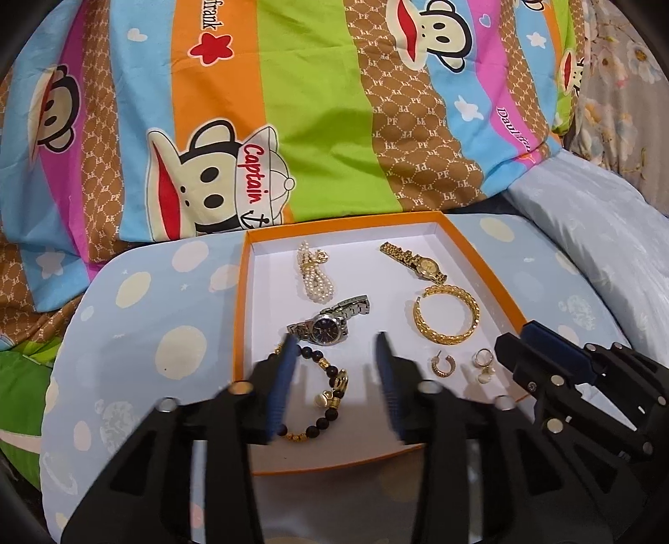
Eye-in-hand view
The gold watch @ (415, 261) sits 23.3 cm from the camera.
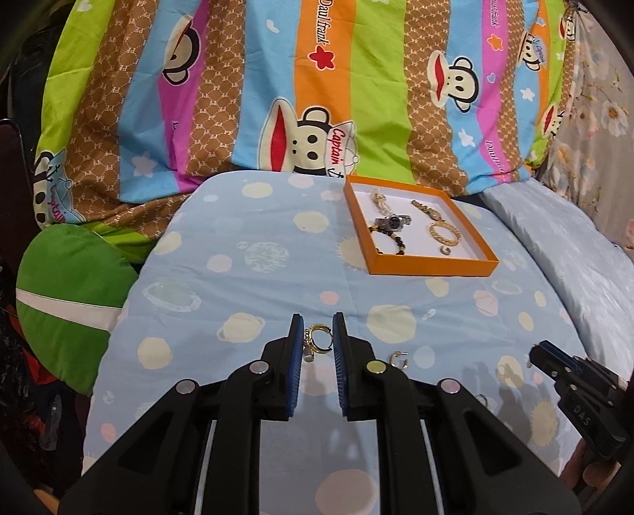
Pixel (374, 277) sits 27.4 cm from the camera.
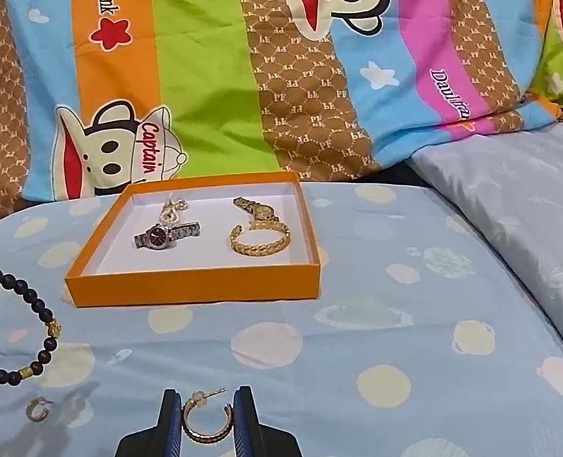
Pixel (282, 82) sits 56.6 cm from the camera.
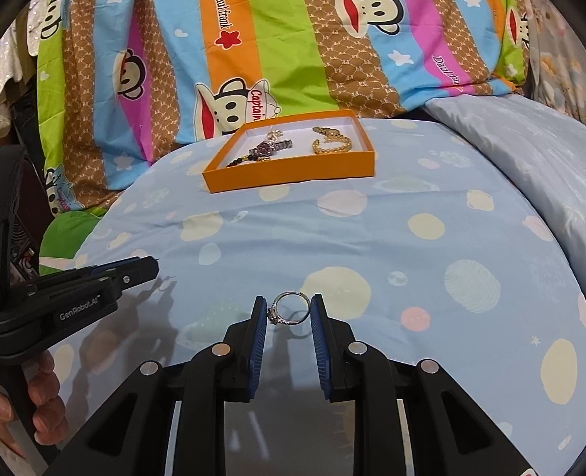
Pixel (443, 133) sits 33.0 cm from the camera.
